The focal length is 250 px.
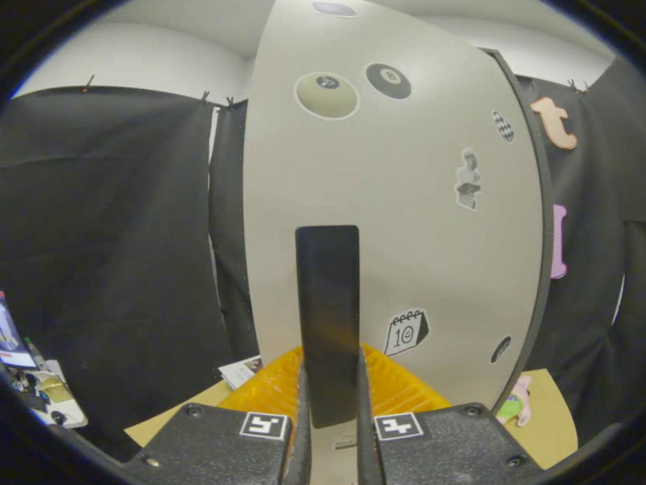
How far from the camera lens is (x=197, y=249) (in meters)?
1.054

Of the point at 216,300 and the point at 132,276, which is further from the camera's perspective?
the point at 216,300

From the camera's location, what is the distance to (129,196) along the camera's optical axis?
78.3cm

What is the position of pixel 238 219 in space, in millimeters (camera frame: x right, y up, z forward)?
(-369, 116, 1044)

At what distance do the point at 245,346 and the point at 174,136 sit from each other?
3.984 feet

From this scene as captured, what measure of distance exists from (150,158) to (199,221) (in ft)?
1.394

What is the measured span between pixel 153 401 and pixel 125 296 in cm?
60.0

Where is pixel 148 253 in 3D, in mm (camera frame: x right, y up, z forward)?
(-727, -48, 857)

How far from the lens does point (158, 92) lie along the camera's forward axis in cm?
78.5

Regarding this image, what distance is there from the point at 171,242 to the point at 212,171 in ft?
1.394

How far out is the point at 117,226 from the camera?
2.432ft

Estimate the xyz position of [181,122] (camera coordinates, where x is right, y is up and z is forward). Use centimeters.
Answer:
(-69.0, 67.1, 93.9)

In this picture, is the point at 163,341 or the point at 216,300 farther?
the point at 216,300

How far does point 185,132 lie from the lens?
3.168 ft

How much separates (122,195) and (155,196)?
0.529 ft

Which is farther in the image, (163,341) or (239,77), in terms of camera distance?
(239,77)

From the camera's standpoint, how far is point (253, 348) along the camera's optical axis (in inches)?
42.29

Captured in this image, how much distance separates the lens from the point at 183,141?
967mm

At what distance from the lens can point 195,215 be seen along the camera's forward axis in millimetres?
1052

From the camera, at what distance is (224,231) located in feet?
3.502

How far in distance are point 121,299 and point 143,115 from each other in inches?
36.26

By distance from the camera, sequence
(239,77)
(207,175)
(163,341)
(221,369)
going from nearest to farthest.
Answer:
(221,369) → (163,341) → (207,175) → (239,77)

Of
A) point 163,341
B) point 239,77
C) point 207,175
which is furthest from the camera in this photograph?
point 239,77
